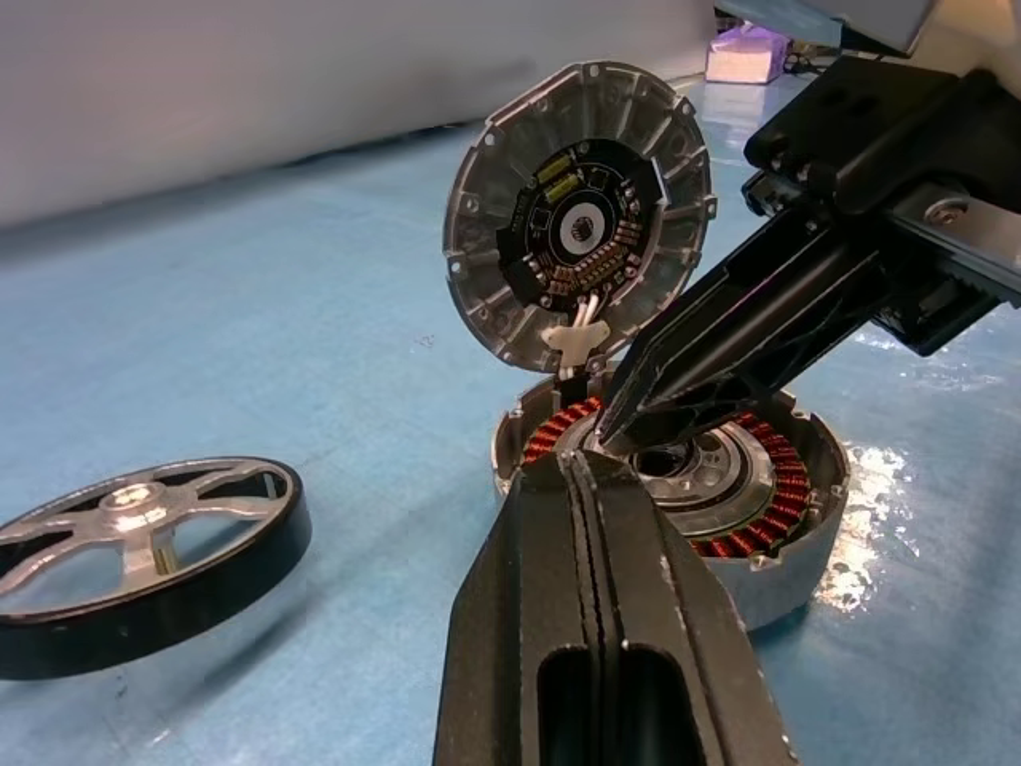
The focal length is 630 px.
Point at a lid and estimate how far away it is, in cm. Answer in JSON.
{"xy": [583, 206], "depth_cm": 17.6}
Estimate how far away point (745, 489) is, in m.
0.17
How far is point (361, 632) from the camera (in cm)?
18.0
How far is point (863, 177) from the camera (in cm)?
11.7
